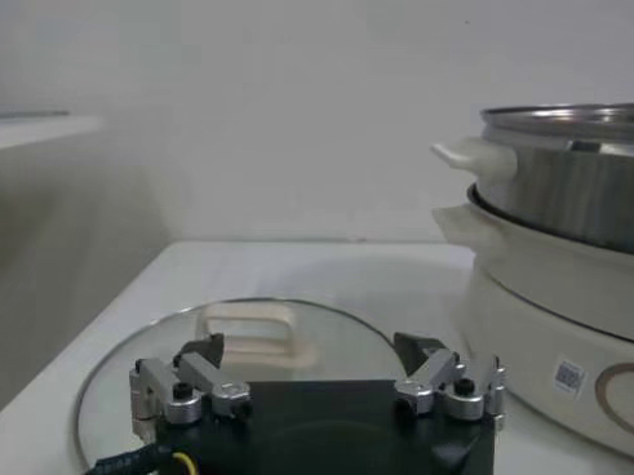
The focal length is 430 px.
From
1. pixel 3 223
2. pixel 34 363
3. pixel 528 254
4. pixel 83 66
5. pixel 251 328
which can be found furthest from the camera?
pixel 34 363

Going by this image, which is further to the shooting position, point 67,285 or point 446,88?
point 67,285

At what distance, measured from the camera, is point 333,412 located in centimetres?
15.0

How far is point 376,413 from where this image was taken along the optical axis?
0.151 meters

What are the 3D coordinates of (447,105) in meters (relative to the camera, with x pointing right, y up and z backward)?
(0.190, 0.194, -0.644)

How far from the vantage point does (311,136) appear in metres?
0.661

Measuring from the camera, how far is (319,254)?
664mm

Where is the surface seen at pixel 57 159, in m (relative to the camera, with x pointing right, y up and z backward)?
(-0.428, 0.129, -0.669)

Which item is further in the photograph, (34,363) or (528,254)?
(34,363)

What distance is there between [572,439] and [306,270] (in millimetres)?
365

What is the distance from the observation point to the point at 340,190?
2.258ft

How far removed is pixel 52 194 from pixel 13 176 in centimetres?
6.9

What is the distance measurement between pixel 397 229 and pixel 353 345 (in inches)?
12.74

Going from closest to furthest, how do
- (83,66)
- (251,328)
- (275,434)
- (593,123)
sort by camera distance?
(275,434), (593,123), (251,328), (83,66)

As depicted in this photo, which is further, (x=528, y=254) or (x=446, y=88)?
(x=446, y=88)

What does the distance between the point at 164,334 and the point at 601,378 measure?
37.5 cm

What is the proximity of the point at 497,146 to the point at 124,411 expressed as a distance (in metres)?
0.353

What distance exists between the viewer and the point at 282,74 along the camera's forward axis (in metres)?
0.632

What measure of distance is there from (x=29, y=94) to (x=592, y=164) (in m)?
0.745

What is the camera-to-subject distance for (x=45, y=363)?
796 millimetres

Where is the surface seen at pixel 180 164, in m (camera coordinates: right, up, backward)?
(-0.222, 0.118, -0.675)

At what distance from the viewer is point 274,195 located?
692 millimetres

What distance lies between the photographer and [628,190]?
9.99 inches
